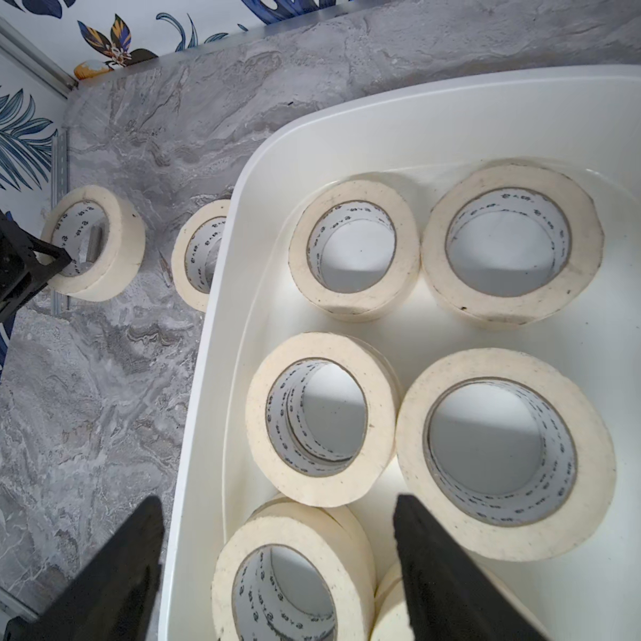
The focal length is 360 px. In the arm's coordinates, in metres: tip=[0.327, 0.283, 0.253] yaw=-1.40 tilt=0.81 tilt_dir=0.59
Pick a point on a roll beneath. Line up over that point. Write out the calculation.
Roll beneath: at (528, 524)
Where the gripper would land: (381, 457)
Error right in the picture ≈ 0.082 m
Error up in the picture ≈ -0.030 m
Picture right, in the arm's axes = (cos(yaw), sin(yaw)) = (cos(-1.40), sin(-1.40)) = (0.170, -0.985)
Picture up, in the arm's axes = (-sin(yaw), cos(yaw)) = (0.985, 0.170)
Move = error right × picture right + error up × picture up = 0.082 × (0.170, -0.985) + (-0.030) × (0.985, 0.170) = (-0.016, -0.086) m
Target = tip + move = (0.327, 0.283) + (-0.016, -0.086) = (0.311, 0.197) m
Distance to move = √((-0.016)² + (-0.086)²) = 0.087 m
Lined up before moving (within 0.02 m)? 0.087 ≥ 0.02, so no
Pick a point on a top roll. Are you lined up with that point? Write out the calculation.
Top roll: at (499, 188)
Where the gripper would land: (381, 457)
Error right in the picture ≈ 0.099 m
Error up in the picture ≈ 0.189 m
Picture right, in the arm's axes = (cos(yaw), sin(yaw)) = (cos(-1.40), sin(-1.40)) = (0.170, -0.985)
Picture up, in the arm's axes = (-sin(yaw), cos(yaw)) = (0.985, 0.170)
Move = error right × picture right + error up × picture up = 0.099 × (0.170, -0.985) + 0.189 × (0.985, 0.170) = (0.203, -0.065) m
Target = tip + move = (0.327, 0.283) + (0.203, -0.065) = (0.530, 0.218) m
Distance to move = √(0.203² + (-0.065)²) = 0.213 m
Lined up (within 0.02 m)? 0.213 ≥ 0.02, so no
